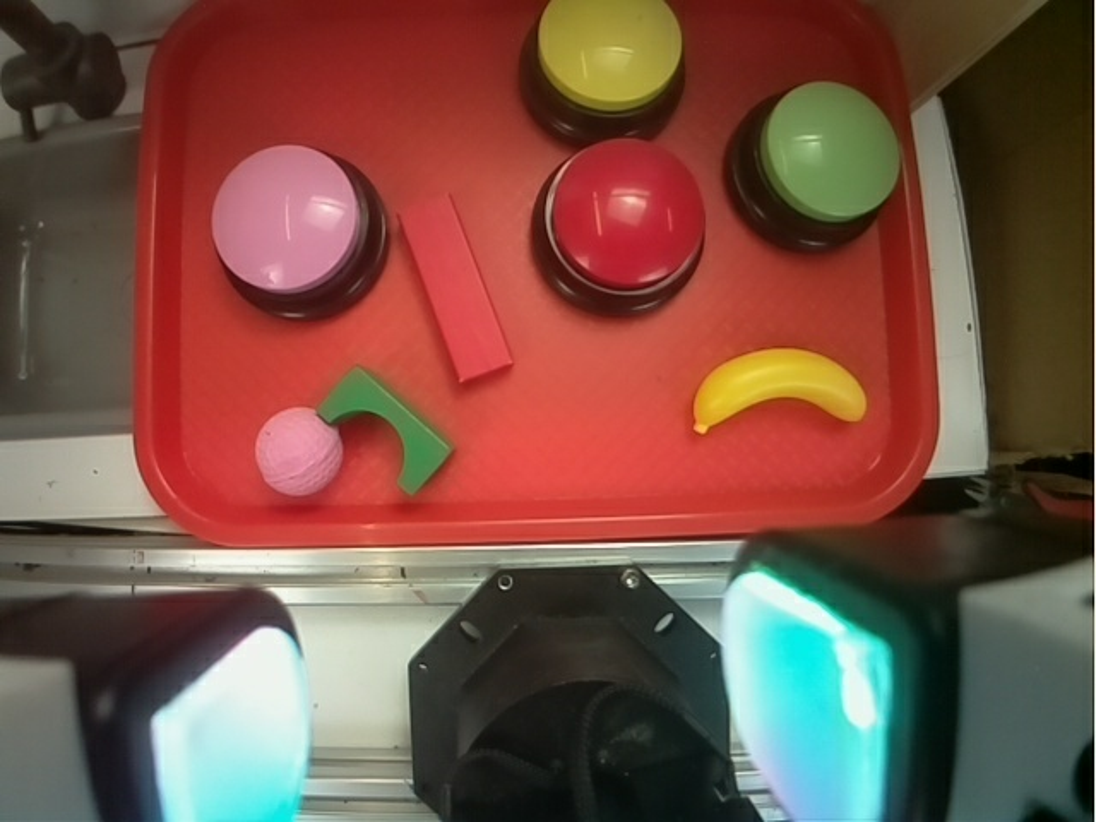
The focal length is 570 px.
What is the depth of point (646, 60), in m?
0.26
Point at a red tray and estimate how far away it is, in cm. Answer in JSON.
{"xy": [565, 488], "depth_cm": 28.5}
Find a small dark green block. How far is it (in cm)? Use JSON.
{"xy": [398, 420], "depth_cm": 25.8}
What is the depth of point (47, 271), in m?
0.28
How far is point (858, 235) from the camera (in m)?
0.28
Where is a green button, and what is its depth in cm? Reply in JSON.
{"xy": [826, 154], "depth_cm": 26.4}
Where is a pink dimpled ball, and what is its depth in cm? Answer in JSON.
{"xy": [300, 449], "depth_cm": 25.1}
